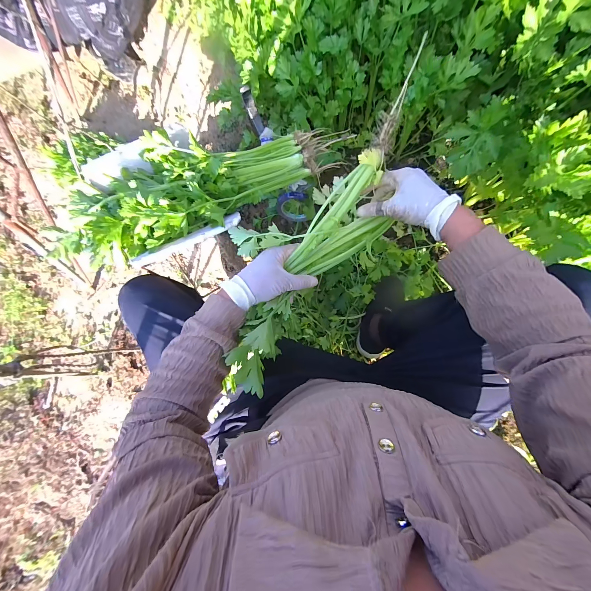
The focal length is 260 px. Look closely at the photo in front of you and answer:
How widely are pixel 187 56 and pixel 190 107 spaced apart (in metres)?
0.174

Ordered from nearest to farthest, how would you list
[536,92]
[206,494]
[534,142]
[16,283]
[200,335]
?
[206,494], [200,335], [534,142], [536,92], [16,283]

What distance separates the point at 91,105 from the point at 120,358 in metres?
1.214

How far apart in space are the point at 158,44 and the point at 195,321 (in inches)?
49.47

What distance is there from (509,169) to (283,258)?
472mm

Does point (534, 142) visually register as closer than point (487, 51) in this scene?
Yes

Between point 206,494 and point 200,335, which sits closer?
point 206,494

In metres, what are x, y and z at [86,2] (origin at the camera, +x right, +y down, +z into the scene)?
(-0.659, -0.924, 0.821)

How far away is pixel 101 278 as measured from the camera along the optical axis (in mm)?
1094

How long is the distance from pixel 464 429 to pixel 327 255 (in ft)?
0.874

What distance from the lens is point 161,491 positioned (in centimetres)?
19.6

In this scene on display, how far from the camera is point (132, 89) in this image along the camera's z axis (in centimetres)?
118.6

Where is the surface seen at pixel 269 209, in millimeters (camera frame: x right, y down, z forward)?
(-75, -245, 745)

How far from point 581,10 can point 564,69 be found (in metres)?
0.089

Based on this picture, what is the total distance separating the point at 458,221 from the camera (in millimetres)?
319

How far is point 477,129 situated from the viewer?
1.602ft

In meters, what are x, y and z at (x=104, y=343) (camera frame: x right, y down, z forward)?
(-0.783, 0.195, 1.068)

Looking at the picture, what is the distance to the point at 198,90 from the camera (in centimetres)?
102.2

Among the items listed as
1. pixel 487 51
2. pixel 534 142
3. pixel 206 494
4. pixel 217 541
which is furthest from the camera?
pixel 487 51

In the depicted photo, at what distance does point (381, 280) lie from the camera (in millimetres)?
734

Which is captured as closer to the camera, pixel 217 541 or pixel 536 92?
pixel 217 541

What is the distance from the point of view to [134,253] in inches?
19.73

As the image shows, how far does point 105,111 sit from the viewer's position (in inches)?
47.45
